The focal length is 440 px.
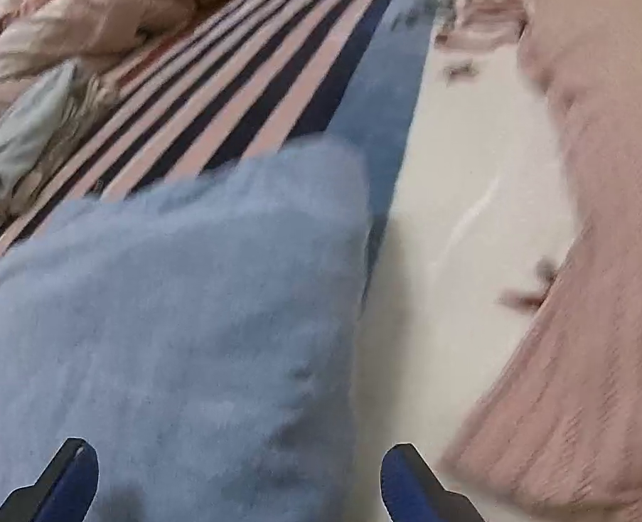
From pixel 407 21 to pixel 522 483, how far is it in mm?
507

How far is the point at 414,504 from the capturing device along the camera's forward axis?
8.5cm

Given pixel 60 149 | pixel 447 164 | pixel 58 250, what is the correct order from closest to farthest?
pixel 58 250 < pixel 447 164 < pixel 60 149

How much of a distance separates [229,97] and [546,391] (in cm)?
41.3

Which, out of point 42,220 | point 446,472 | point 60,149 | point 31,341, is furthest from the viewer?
point 60,149

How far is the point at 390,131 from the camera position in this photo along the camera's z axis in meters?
0.30

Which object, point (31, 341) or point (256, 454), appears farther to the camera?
point (31, 341)

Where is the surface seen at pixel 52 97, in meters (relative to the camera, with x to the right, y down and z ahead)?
(-0.338, -0.234, 0.475)

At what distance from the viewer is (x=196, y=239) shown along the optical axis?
6.56 inches

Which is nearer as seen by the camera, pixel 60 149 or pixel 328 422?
pixel 328 422

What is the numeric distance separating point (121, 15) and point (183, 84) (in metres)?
0.38

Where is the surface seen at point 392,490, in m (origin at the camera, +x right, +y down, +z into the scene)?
(0.020, 0.056, 0.098)

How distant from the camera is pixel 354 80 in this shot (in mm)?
385

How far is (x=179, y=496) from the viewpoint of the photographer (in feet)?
0.35

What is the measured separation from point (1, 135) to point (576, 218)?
590 mm

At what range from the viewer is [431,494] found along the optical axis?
0.268 feet

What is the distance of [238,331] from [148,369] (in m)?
0.03

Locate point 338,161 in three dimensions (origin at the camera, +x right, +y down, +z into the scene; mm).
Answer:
(9, -44, 193)

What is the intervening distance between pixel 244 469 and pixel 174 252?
9.0cm

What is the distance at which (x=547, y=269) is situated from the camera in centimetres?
18.4

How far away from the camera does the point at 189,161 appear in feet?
1.18

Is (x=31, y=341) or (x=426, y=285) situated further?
(x=426, y=285)

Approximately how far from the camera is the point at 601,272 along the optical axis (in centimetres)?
14.3
